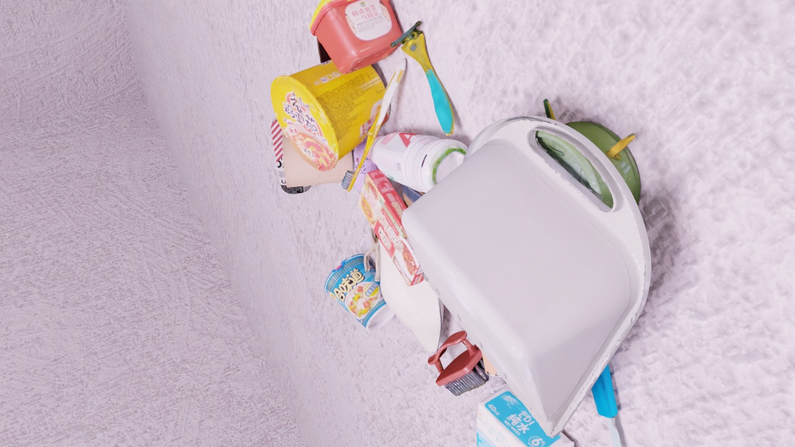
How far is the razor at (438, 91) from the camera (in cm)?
63.7
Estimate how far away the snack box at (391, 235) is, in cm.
77.8
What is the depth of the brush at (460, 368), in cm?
77.7
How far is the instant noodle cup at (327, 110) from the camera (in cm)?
76.4
